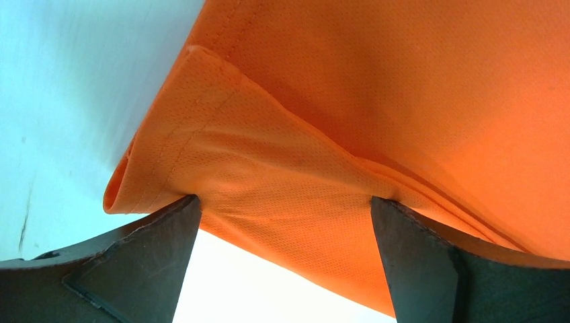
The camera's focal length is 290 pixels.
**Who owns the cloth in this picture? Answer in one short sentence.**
The photo doesn't show who owns it, so I can't tell.

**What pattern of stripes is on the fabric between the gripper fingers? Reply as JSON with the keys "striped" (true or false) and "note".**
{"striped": false, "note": "The fabric has no stripes; it is plain."}

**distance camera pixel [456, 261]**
~2.9 inches

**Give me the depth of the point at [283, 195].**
~5.5 inches

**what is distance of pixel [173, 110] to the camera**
~4.3 inches

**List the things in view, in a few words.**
Orange fabric, two black gripper fingers, pale surface

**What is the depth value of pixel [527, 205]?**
~6.2 inches

